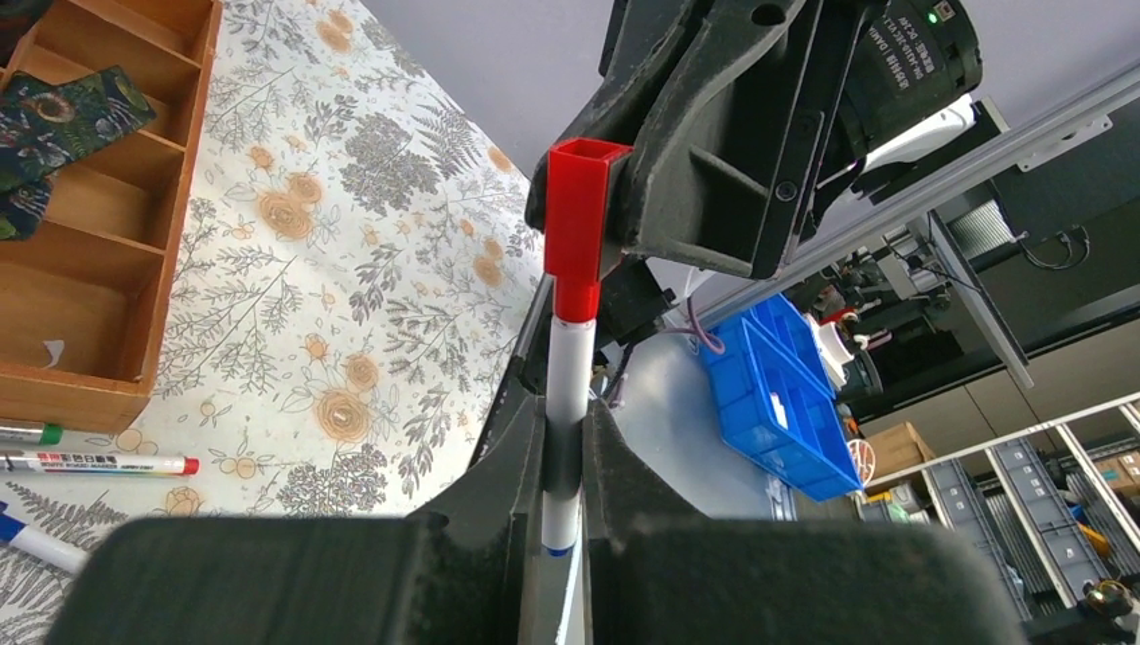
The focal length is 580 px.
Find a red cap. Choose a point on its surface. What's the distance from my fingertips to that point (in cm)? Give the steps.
Where the fingertips would meet: at (562, 404), depth ≈ 14.9 cm
Red cap: at (580, 160), depth ≈ 9.9 cm
Ahead = object depth - fingertip depth = 9.9 - 14.9 = -5.0 cm
Right of the fingertips ≈ 0.4 cm
Down from the fingertips ≈ -4.8 cm
Straight-line distance = sqrt(ahead^2 + right^2 + down^2) = sqrt((-5.0)^2 + 0.4^2 + (-4.8)^2) = 6.9 cm
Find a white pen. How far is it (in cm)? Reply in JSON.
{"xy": [61, 554], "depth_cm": 26.0}
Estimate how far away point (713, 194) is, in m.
0.152
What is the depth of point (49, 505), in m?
0.271
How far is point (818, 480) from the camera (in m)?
0.954
